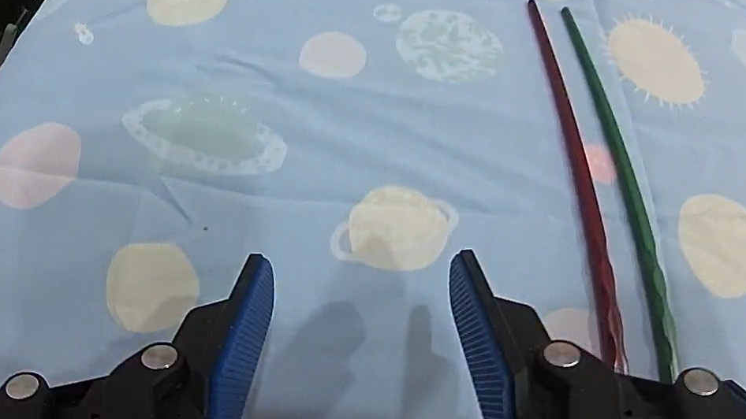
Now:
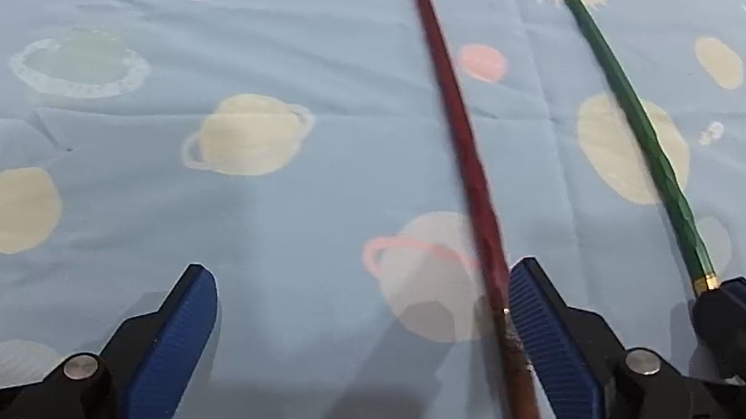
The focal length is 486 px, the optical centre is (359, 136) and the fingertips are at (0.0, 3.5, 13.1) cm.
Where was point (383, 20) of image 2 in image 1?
[513, 116]
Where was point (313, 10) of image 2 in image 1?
[447, 100]
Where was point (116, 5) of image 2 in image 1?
[239, 70]
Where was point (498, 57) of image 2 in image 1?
[612, 158]
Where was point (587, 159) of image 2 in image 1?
[685, 258]
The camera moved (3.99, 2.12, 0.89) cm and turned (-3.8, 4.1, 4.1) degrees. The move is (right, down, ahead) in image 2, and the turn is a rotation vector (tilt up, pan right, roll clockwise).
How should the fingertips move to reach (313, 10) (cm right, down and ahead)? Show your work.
In image 1: (447, 100)
Lens distortion: small
Without the rotation = (447, 100) rotated by (3.8, -4.1, -4.1) degrees = (408, 63)
Disparity in x = 408 − 313 = 95 px
Pixels from centre = 408 − 359 = 49 px
Depth = (focal length × move right − pixels from centre × move ahead) ÷ disparity = (486 × 3.99 − 49 × 0.89) ÷ 95 = (1939.14 − 43.61) ÷ 95 = 1895.53 ÷ 95 = 20.0 cm
Right of the camera = (x − centre x) × depth ÷ focal length = (313 − 359) × 20.0 ÷ 486 = -1.9 cm
Down from the camera = (y − centre y) × depth ÷ focal length = (10 − 136) × 20.0 ÷ 486 = -5.2 cm
From the fingertips = (right, down, depth) − fingertips = (-1.9, -5.2, 20.0) − (0.0, 3.5, 13.1) = (-1.9, -8.7, 6.9) cm
Between the fingers? no
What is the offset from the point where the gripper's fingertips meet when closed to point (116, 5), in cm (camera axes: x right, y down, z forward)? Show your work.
In image 1: (239, 70)
Lens distortion: too large to triangulate
Depth by eye ≈ 19.3 cm
Right of the camera ≈ -10.9 cm
Down from the camera ≈ -5.9 cm
From the fingertips = (right, down, depth) − fingertips = (-10.9, -5.9, 19.3) − (0.0, 3.5, 13.1) = (-10.9, -9.4, 6.2) cm
Between the fingers? no
